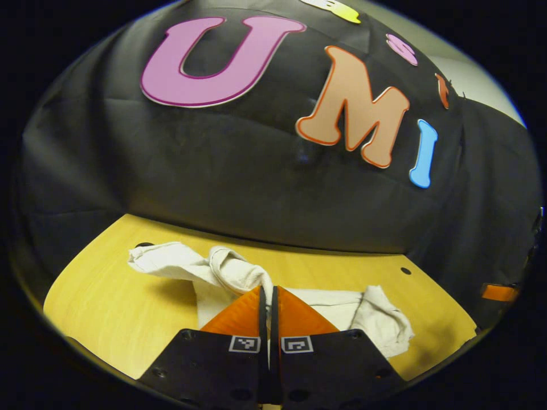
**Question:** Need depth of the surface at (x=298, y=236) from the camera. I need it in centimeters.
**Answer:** 50 cm

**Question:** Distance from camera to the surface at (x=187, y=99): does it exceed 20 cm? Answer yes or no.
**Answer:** yes

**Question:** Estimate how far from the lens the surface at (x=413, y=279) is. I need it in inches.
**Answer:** 19 in

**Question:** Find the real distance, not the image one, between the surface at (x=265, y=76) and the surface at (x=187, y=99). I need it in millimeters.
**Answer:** 167 mm

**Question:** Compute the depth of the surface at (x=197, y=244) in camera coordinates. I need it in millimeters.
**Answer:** 442 mm

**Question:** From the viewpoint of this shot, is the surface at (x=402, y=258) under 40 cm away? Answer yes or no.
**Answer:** no

